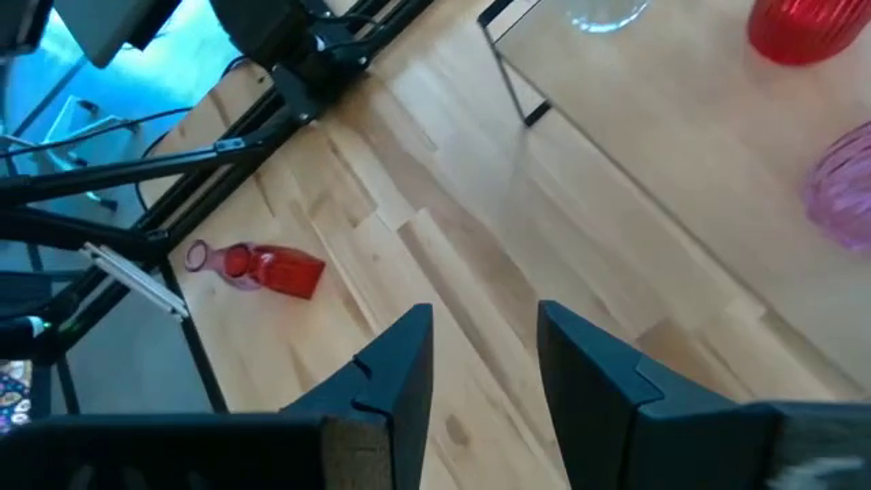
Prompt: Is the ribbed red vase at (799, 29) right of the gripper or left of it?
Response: right

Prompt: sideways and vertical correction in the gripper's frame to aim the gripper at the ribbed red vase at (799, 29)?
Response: right by 7.6 inches; up by 3.3 inches

